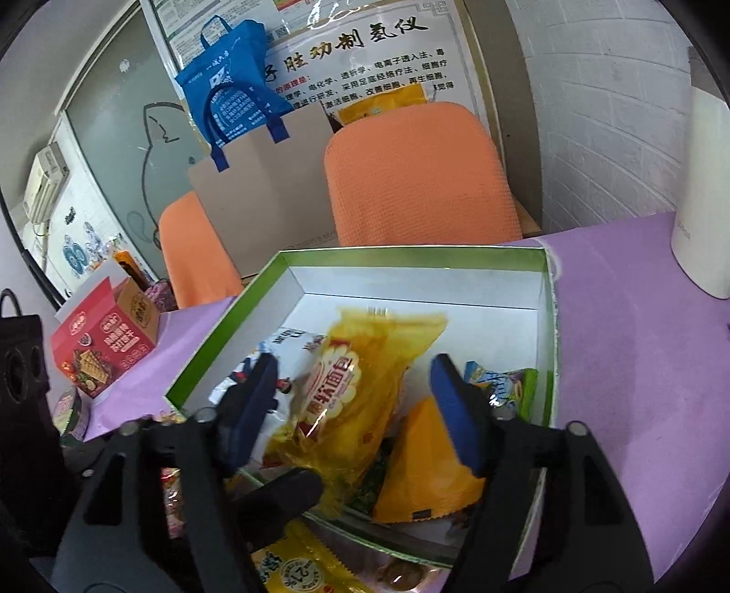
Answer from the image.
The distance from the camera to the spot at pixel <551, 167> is 641 millimeters.
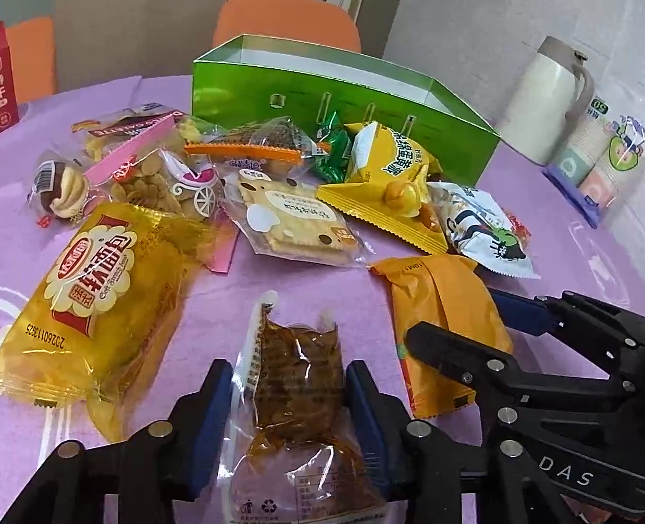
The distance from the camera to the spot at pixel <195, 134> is 209 millimeters.
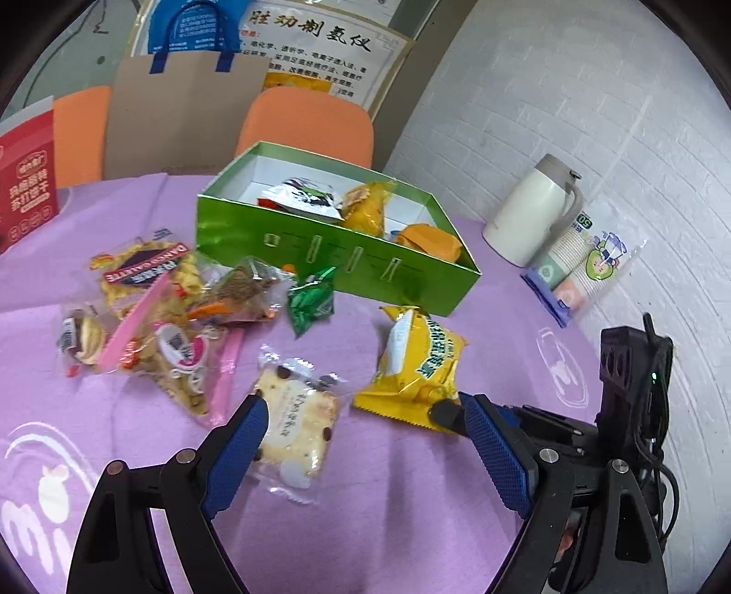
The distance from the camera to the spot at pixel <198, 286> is 188 millimeters.
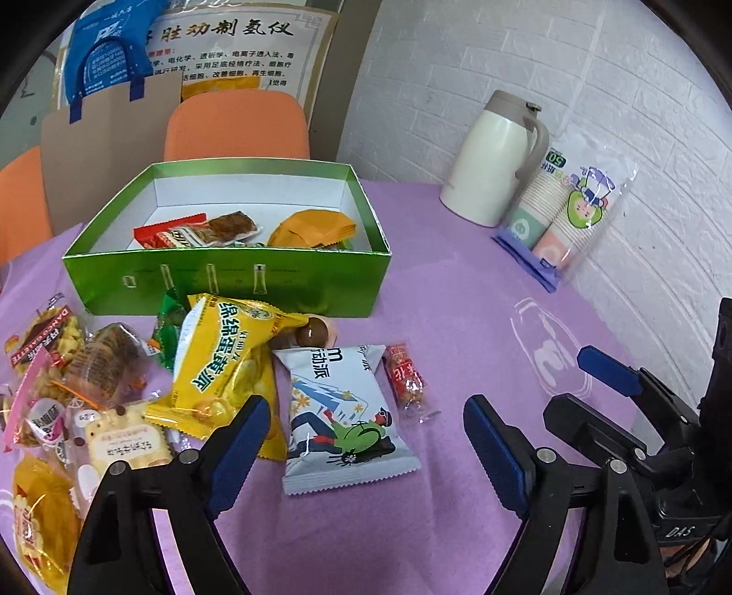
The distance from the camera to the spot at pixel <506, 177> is 395 millimeters.
